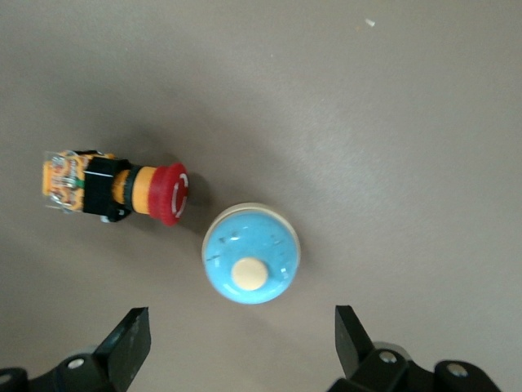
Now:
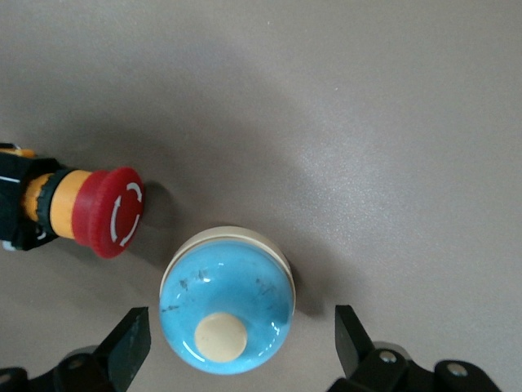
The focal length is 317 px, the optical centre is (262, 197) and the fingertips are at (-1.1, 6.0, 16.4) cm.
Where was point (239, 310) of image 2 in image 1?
[261, 255]
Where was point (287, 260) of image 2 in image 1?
[293, 224]
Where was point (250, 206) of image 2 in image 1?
[264, 187]
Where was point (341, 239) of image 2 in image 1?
[331, 209]
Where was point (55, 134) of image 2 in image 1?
[124, 142]
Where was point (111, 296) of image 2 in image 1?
[165, 254]
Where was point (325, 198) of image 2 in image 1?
[318, 179]
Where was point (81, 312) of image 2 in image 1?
[145, 268]
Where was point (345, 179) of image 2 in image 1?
[332, 164]
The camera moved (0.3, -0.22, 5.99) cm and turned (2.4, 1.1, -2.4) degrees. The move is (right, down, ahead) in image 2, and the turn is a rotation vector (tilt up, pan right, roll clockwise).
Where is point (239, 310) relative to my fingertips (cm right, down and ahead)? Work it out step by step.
In image 1: (261, 255)
Lens distortion: small
Corrected for the turn = (261, 255) rotated by (-2.4, -1.1, 2.4) degrees = (252, 269)
Disparity in y = 269 - 310 = -41 px
Pixels from centre = 269 - 197 = 72 px
Depth = (focal length * move down - pixels from centre * move ahead) / disparity = (317 * (-0.22) - 72 * 5.99) / (-41) = (-69.74 - 431.28) / (-41) = -501.02 / (-41) = 12.2 cm
Right of the camera = (x - centre x) * depth / focal length = (239 - 262) * 12.2 / 317 = -0.9 cm
Down from the camera = (y - centre y) * depth / focal length = (310 - 197) * 12.2 / 317 = 4.3 cm
Offset = (right, down, depth) - fingertips = (-0.9, 4.3, 12.2) - (-1.1, 6.0, 16.4) = (0.2, -1.7, -4.2) cm
Would the fingertips close on that exact spot? no
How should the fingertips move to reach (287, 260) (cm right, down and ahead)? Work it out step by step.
In image 1: (293, 224)
Lens distortion: small
Corrected for the turn = (293, 224) rotated by (-2.4, -1.1, 2.4) degrees = (286, 239)
Disparity in y = 239 - 260 = -21 px
Pixels from centre = 239 - 197 = 42 px
Depth = (focal length * move down - pixels from centre * move ahead) / disparity = (317 * (-0.22) - 42 * 5.99) / (-21) = (-69.74 - 251.58) / (-21) = -321.32 / (-21) = 15.3 cm
Right of the camera = (x - centre x) * depth / focal length = (287 - 262) * 15.3 / 317 = 1.2 cm
Down from the camera = (y - centre y) * depth / focal length = (260 - 197) * 15.3 / 317 = 3.0 cm
Offset = (right, down, depth) - fingertips = (1.2, 3.0, 15.3) - (-1.1, 6.0, 16.4) = (2.3, -3.0, -1.1) cm
Would the fingertips close on that exact spot? no
